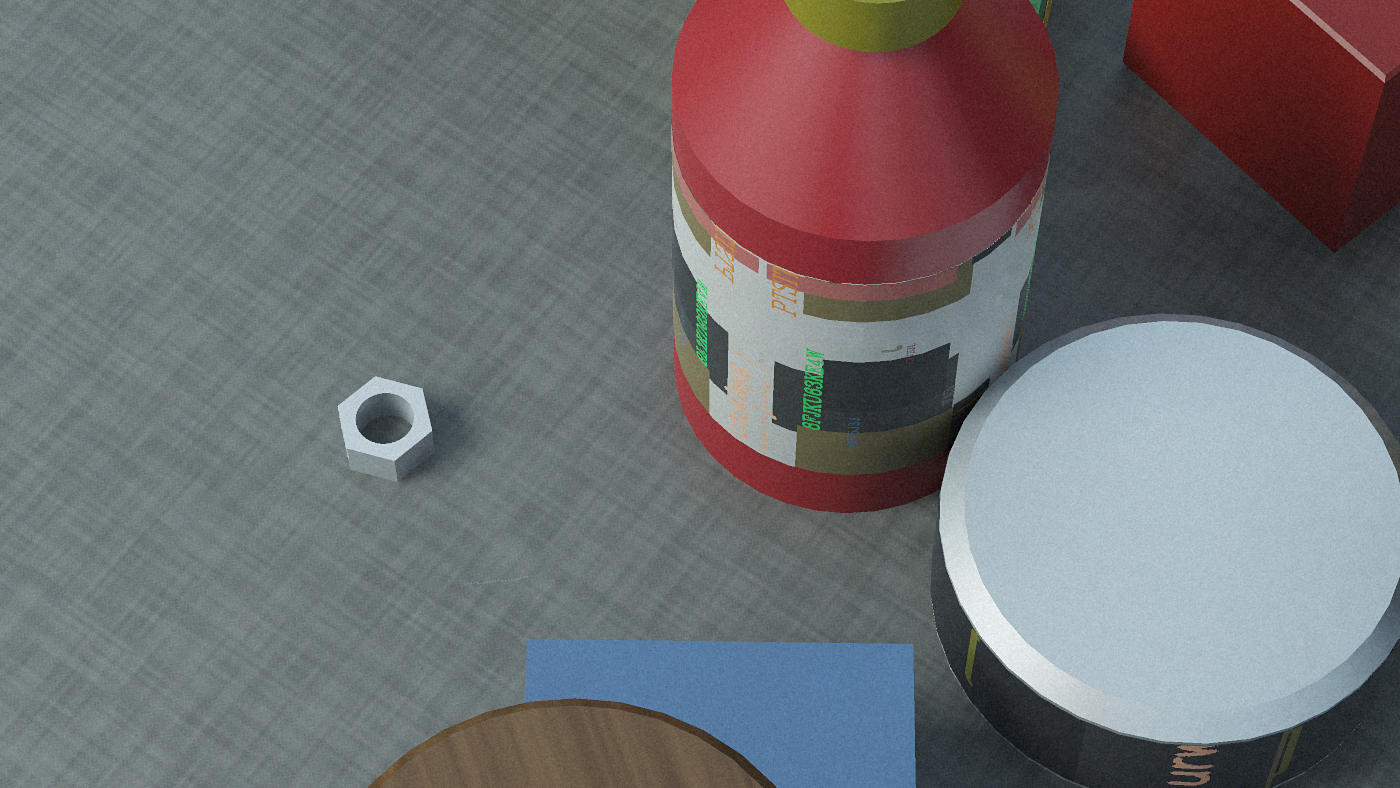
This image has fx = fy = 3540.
**Question:** Find the distance between the nut at <384, 404> and the can at <1170, 556>.
**Answer:** approximately 15.1cm

**Question:** Tell me if the nut at <384, 404> is beyond 40cm from the camera.
**Answer:** yes

**Question:** closer to camera: the spot at <472, 730> or the can at <1170, 556>?
**Answer:** the spot at <472, 730>

